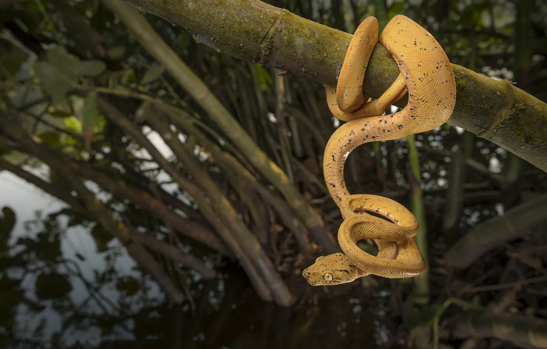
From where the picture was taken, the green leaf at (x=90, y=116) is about 937 millimetres away.
